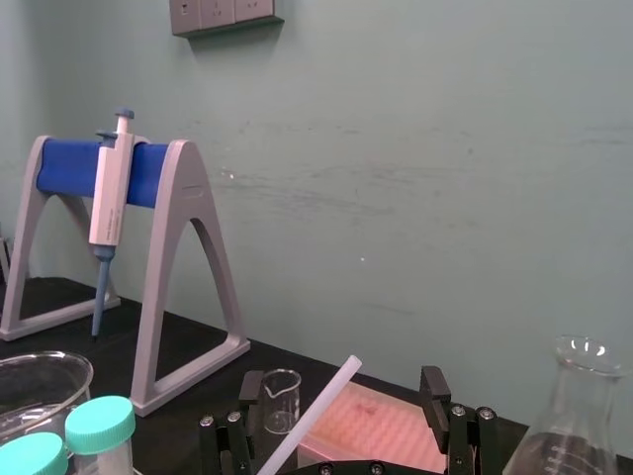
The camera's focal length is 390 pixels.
**Which one is deeper in the image, the spot at pixel (437, 127) or the spot at pixel (32, 452)?**
the spot at pixel (437, 127)

**Judging from the image, how far is the spot at pixel (146, 251) from the spot at pixel (32, 452)?**
0.906 m

**I need to know if the spot at pixel (104, 324) is closer than 0.7 m to the camera. True or false?**
true

**How much is the distance from the spot at pixel (437, 127) to the spot at pixel (342, 143)?**
0.169 m

